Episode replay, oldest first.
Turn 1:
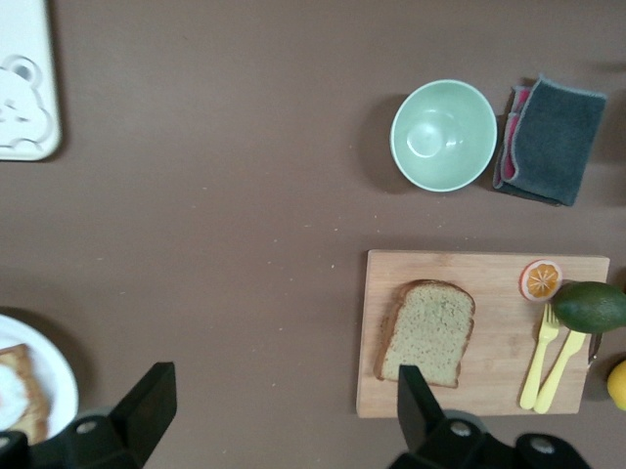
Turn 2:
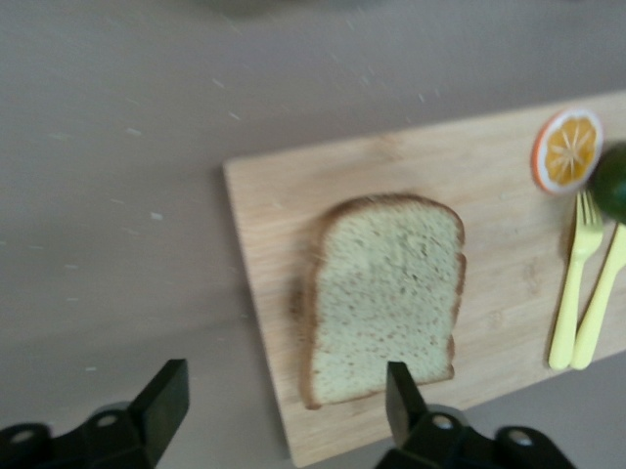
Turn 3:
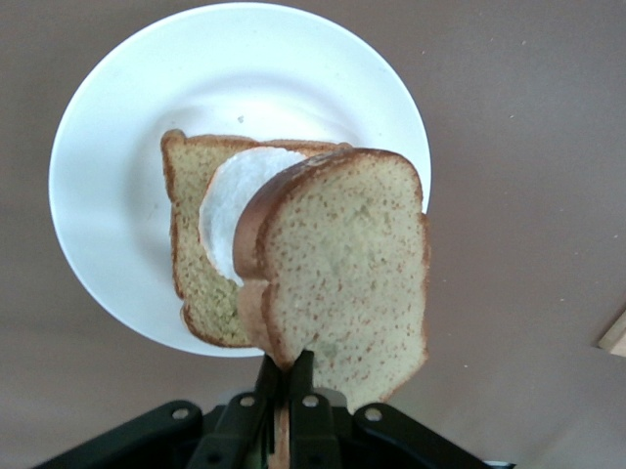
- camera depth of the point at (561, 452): 0.581 m
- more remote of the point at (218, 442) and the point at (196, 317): The point at (196, 317)
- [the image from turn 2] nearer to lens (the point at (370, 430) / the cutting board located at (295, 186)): The cutting board located at (295, 186)
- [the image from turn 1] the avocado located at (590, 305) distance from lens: 0.450 m
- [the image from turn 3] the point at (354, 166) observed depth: 0.156 m
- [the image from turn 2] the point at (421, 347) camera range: 0.263 m
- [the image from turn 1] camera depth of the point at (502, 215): 0.491 m
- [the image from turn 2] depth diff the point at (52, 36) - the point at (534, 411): -0.178 m
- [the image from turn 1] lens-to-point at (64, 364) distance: 0.457 m
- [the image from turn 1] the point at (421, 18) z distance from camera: 0.437 m
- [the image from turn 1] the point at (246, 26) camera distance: 0.425 m
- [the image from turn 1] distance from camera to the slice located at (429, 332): 0.484 m
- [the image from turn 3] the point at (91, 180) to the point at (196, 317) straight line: 0.103 m
